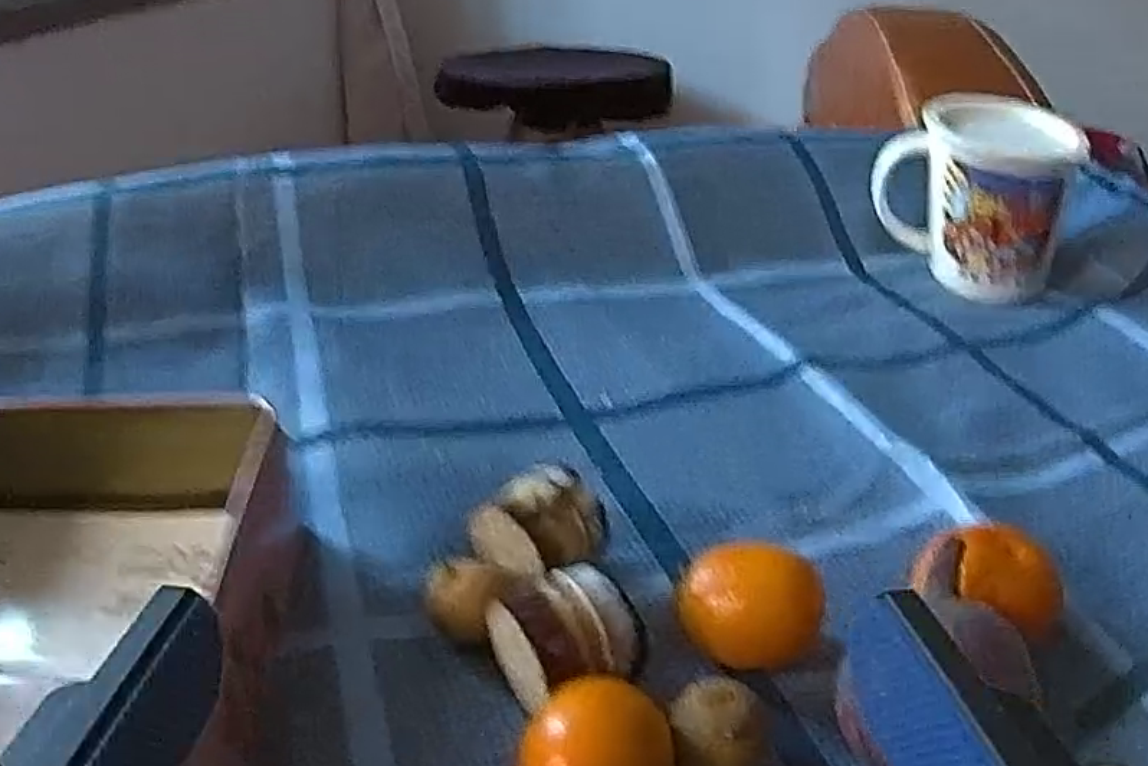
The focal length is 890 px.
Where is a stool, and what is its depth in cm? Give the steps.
Pixel: (558, 92)
Edge pixels: (435, 93), (672, 93)
Apparent size = 672 - 435 = 237 px
True size ≈ 59.0 cm
Depth = focal length * true size / apparent size = 890 * 59.0 / 237 = 221.6 cm
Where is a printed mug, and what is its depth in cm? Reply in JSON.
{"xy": [1006, 157], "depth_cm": 40.6}
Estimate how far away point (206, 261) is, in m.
0.43
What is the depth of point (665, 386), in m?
0.37
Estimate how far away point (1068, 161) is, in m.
0.40
